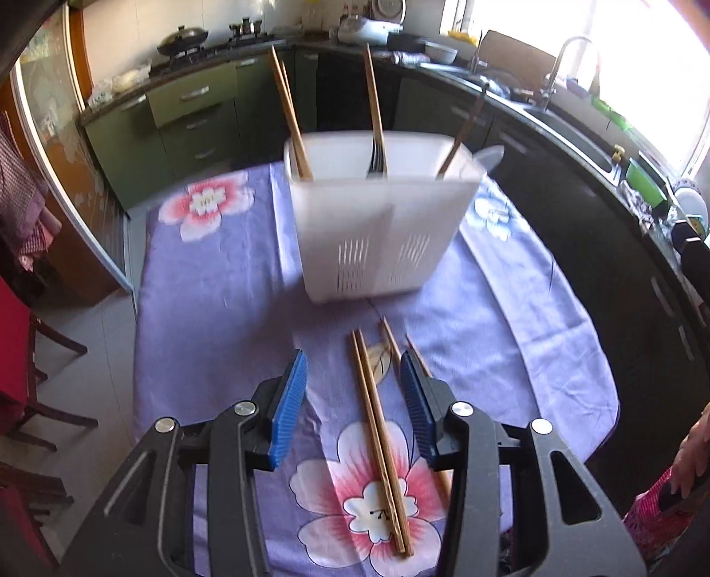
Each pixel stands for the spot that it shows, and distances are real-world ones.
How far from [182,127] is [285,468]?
1677 mm

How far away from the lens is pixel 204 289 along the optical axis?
0.287 m

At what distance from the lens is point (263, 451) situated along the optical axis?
0.064 m

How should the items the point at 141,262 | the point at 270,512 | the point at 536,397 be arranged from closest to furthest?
the point at 270,512 < the point at 536,397 < the point at 141,262

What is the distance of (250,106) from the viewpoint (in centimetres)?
128.3

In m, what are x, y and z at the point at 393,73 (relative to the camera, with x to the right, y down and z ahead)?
(0.153, -0.818, 0.783)

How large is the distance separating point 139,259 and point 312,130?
128.0 centimetres

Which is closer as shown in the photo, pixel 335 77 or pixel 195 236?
pixel 195 236

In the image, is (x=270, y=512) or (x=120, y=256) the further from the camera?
(x=120, y=256)

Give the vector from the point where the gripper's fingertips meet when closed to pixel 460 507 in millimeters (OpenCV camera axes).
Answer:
(24, 13, -88)

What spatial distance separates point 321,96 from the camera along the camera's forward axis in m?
1.205

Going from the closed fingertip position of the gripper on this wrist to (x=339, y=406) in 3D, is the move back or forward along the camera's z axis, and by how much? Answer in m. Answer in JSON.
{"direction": "forward", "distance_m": 0.103}

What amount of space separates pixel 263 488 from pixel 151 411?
141 mm

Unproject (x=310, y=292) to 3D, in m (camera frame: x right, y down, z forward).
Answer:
(-0.042, 0.002, 0.269)

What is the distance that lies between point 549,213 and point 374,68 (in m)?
0.852

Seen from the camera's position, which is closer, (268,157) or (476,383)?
(476,383)

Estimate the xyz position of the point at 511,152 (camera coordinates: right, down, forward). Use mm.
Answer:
(462, -401, 623)

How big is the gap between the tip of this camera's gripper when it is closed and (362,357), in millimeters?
133

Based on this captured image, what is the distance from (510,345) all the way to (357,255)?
209 millimetres

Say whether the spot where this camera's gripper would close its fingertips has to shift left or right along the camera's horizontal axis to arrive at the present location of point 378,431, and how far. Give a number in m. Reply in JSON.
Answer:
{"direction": "right", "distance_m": 0.023}

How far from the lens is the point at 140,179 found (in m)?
1.166

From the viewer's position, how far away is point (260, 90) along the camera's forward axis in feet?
4.026

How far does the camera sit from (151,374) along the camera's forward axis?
226 mm

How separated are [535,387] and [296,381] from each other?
11.23 inches

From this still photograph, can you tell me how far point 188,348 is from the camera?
0.812 ft

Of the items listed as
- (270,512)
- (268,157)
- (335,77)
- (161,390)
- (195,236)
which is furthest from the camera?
(268,157)

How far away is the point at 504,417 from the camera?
23.2 centimetres
